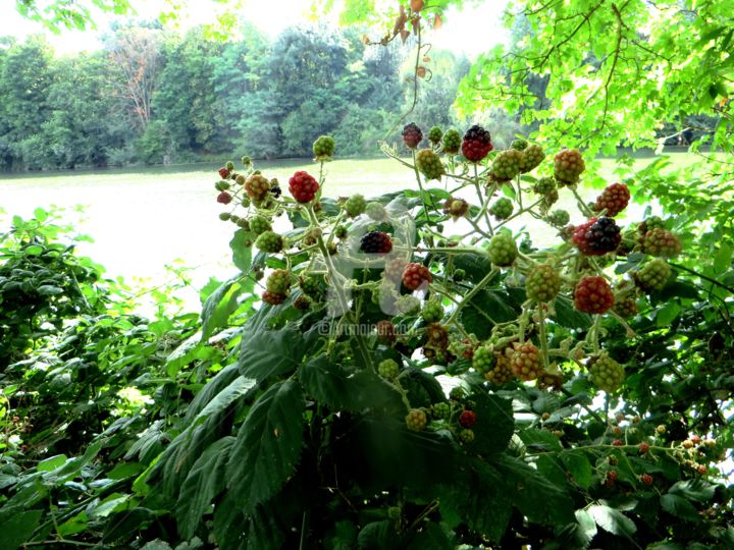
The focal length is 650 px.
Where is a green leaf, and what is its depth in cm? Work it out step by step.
Pixel: (267, 444)
Endpoints: (244, 507), (292, 380)
Size in the image = √((292 - 244)² + (507 - 380)²) = 136 px
Actual size ≈ 7.1 cm
Depth = focal length × actual size / size in the image = 650 × 7.1 / 136 = 33.9 cm
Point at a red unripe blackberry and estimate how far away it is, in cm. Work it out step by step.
Pixel: (597, 236)
Endpoints: (573, 240), (621, 233)
Size in the image = √((621 - 573)² + (240 - 233)²) = 49 px
Actual size ≈ 2.1 cm
Depth = focal length × actual size / size in the image = 650 × 2.1 / 49 = 27.9 cm
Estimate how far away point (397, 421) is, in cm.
37.2
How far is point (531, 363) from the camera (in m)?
0.288
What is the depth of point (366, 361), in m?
0.371
